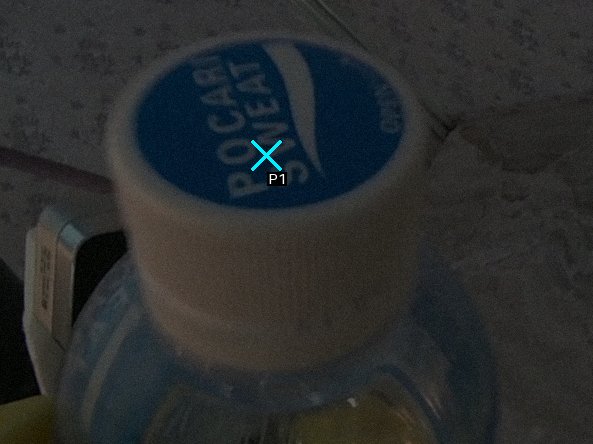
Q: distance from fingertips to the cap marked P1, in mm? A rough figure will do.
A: 51mm
